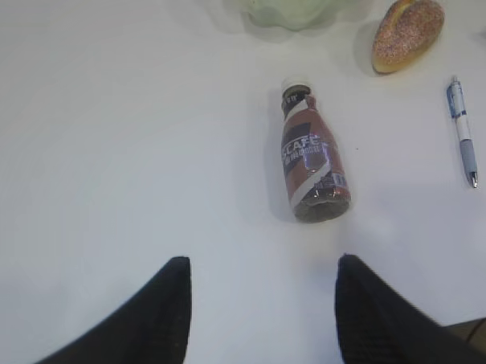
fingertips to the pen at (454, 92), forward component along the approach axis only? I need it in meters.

about 0.365 m

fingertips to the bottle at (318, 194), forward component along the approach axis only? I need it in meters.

about 0.222 m

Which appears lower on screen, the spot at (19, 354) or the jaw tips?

the spot at (19, 354)

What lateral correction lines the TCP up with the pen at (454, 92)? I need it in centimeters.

right 22.4 cm

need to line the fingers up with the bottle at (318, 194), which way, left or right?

right

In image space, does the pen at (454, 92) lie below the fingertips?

no

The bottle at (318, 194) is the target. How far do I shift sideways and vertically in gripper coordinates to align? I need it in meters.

right 0.052 m, down 0.066 m

